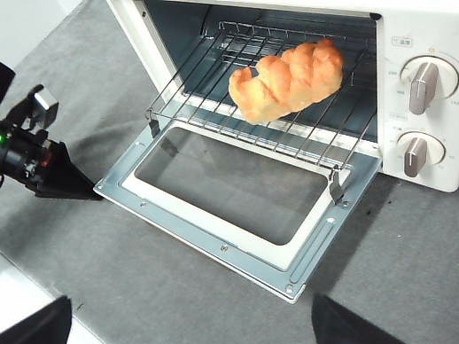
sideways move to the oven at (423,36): 145 millimetres to the right
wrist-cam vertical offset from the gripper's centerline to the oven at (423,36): 83 millimetres up
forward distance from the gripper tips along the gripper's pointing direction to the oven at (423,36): 169 millimetres
